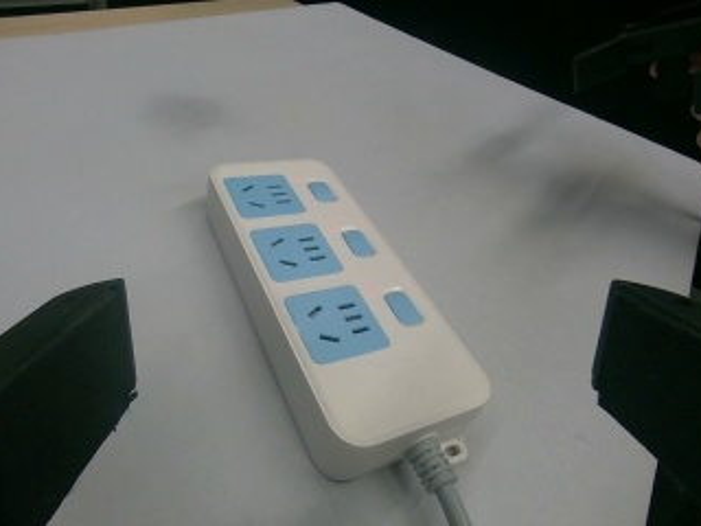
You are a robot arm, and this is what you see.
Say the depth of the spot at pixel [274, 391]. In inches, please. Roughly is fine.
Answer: 8
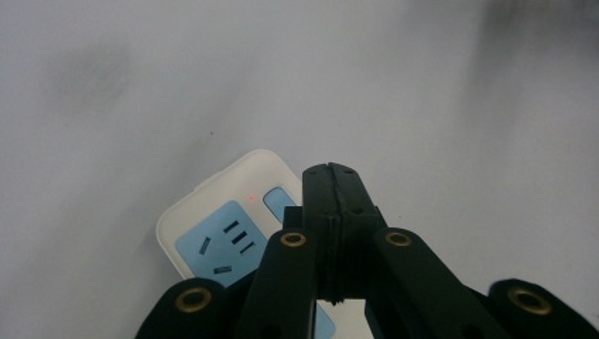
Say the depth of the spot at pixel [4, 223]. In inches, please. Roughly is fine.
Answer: 6
